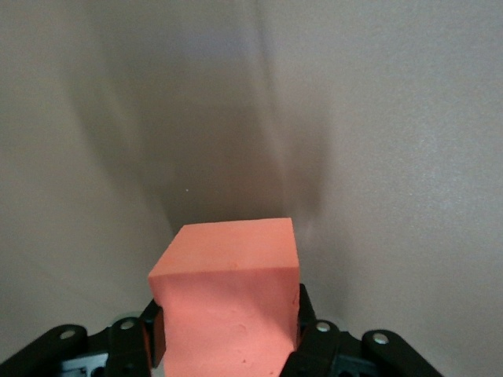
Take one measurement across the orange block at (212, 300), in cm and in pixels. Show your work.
Real size ≈ 5.9 cm
Edges: (159, 304), (297, 296)
Size in the image = √((297 - 159)² + (304 - 296)²) = 138 px
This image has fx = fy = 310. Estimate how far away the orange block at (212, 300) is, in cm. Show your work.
Distance = focal length · real size / size in the image = 310 · 5.9 / 138 = 13.3 cm
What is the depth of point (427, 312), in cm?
18.6
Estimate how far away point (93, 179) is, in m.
0.203
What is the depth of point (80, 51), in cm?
17.2
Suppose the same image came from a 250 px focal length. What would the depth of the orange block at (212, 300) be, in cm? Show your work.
Distance = focal length · real size / size in the image = 250 · 5.9 / 138 = 10.7 cm
